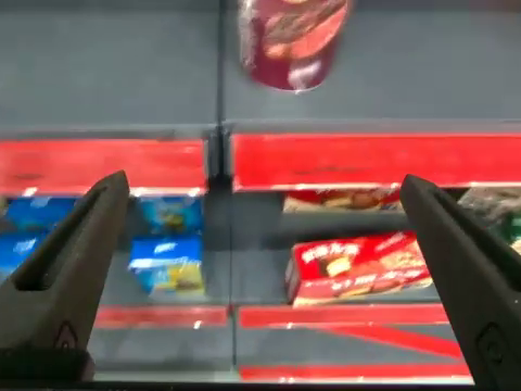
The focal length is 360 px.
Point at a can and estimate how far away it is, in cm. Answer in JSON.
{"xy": [290, 28], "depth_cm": 20.8}
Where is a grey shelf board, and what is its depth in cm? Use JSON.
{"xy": [24, 68], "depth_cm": 27.1}
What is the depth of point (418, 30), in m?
0.28
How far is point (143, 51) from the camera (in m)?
0.28
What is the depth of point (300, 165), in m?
0.24
